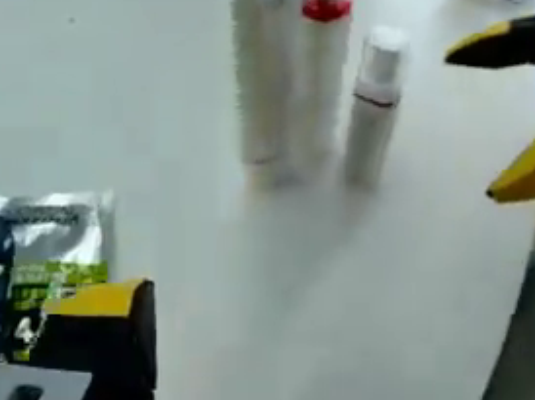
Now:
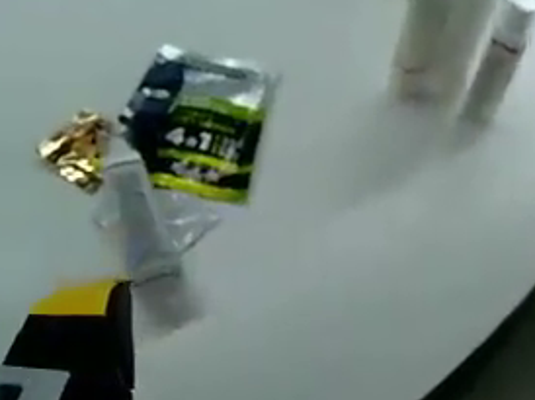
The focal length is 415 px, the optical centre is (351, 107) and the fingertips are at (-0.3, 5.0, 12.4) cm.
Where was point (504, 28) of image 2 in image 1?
[370, 79]
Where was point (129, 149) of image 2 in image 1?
out of view
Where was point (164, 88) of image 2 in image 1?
out of view
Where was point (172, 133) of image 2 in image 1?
[19, 328]
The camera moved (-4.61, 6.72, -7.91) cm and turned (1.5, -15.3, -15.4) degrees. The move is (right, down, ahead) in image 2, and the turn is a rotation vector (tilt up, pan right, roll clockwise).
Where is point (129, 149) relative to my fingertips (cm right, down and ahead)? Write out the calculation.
Match in image 1: out of view, so can't triangulate
Depth ≈ 25.3 cm
Right of the camera ≈ -15.1 cm
Down from the camera ≈ 2.9 cm
Offset = (right, down, depth) - fingertips = (-15.1, 2.9, 25.3) - (-0.3, 5.0, 12.4) = (-14.8, -2.1, 12.9) cm
Is that point where the fingertips would close? no
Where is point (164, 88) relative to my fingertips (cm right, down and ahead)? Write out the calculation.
Match in image 1: out of view, so can't triangulate
Depth ≈ 32.7 cm
Right of the camera ≈ -15.8 cm
Down from the camera ≈ -1.6 cm
Offset = (right, down, depth) - fingertips = (-15.8, -1.6, 32.7) - (-0.3, 5.0, 12.4) = (-15.5, -6.6, 20.3) cm
Is that point where the fingertips would close? no
